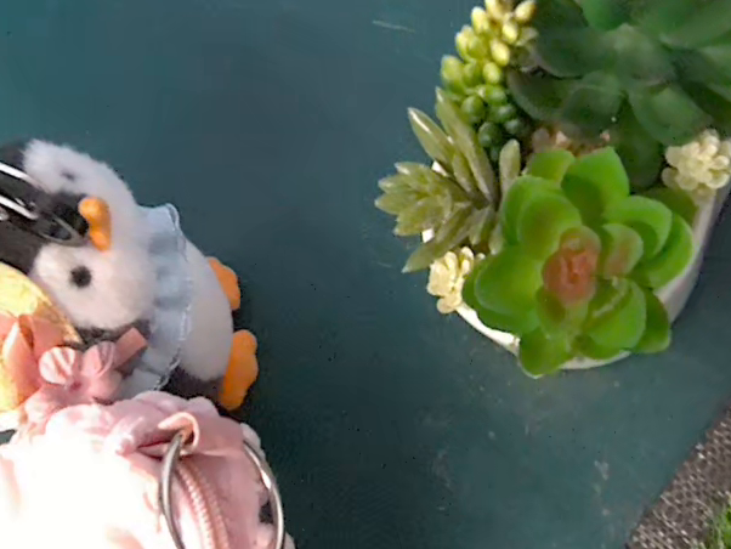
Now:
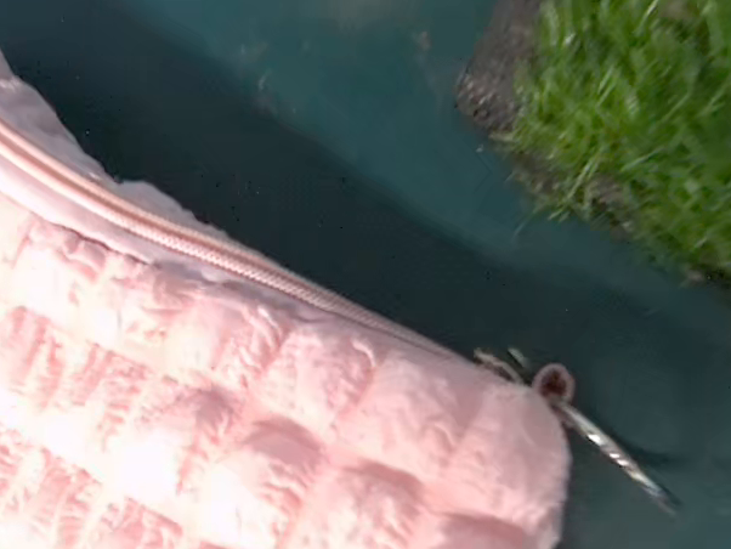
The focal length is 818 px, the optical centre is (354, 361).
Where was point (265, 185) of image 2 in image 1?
out of view
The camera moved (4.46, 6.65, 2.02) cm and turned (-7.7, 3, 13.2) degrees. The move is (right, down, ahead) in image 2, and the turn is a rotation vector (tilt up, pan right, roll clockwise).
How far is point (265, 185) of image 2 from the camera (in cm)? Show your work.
Match in image 1: out of view, so can't triangulate
Estimated depth ≈ 24.2 cm
